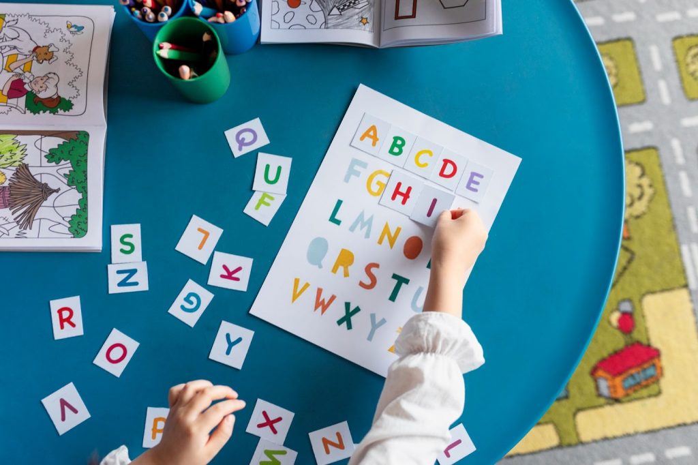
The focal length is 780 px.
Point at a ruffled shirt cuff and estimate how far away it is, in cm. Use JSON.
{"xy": [441, 339], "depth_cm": 80.6}
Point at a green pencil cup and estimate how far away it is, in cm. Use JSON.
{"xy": [206, 77], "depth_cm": 83.2}
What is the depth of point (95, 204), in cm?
87.6
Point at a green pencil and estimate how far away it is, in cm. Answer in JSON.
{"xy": [178, 55], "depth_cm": 83.2}
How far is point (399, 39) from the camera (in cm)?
87.2
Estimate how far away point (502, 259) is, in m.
0.87
